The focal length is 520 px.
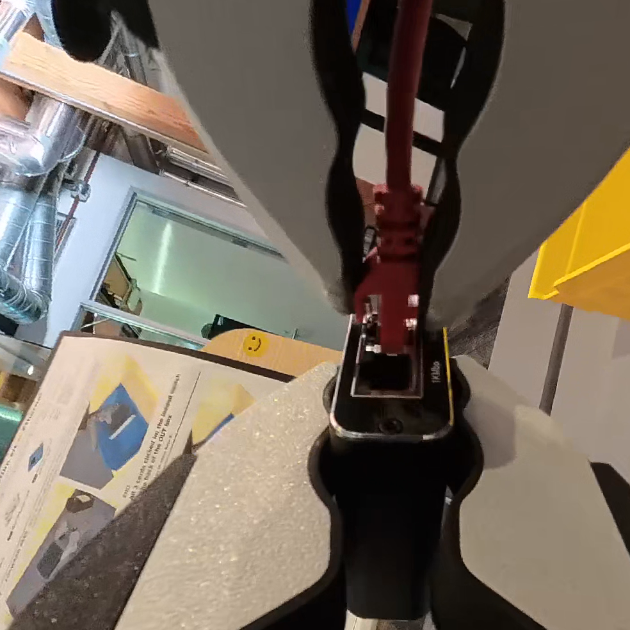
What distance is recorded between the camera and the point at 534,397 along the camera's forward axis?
521mm

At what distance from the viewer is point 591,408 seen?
1.363 ft

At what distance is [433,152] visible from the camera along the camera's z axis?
212.2 centimetres

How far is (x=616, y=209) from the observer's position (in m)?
0.41

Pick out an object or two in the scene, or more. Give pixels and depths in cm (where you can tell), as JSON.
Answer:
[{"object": "black switch", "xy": [389, 492], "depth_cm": 9.0}, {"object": "red ethernet cord", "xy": [411, 66]}]

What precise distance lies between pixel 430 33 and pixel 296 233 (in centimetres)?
276.7

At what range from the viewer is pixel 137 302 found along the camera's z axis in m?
5.23

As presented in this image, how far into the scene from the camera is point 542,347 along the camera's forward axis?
0.55 metres

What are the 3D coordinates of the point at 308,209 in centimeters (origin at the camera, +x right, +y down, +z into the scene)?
(0.0, -1.6, 8.8)

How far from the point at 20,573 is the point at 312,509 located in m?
0.52

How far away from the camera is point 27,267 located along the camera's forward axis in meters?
3.63

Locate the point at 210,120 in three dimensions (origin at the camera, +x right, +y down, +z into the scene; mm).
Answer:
(-13, -26, 82)

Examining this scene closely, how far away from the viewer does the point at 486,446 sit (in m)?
0.09
